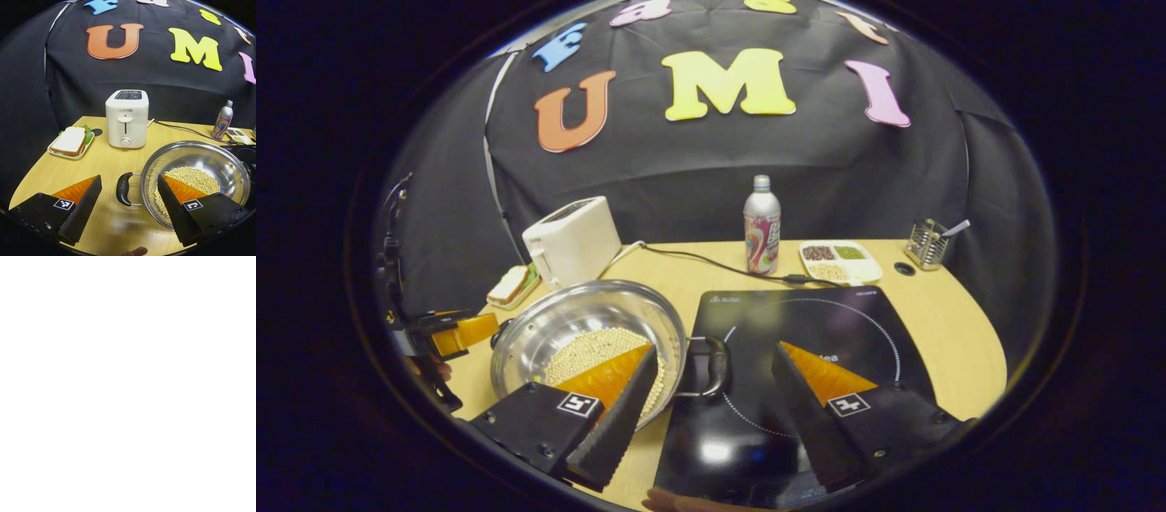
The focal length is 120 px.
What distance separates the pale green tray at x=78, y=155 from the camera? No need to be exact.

0.29m.

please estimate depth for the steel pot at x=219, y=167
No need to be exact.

0.21m.

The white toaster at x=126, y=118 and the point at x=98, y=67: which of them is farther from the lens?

The point at x=98, y=67.

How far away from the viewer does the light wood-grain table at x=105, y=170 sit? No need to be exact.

0.27m.

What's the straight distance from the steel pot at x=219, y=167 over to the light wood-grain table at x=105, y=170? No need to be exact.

0.31m.

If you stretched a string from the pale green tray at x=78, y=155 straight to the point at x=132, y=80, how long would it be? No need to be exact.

0.45m.

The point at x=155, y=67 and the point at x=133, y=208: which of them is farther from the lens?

The point at x=155, y=67.

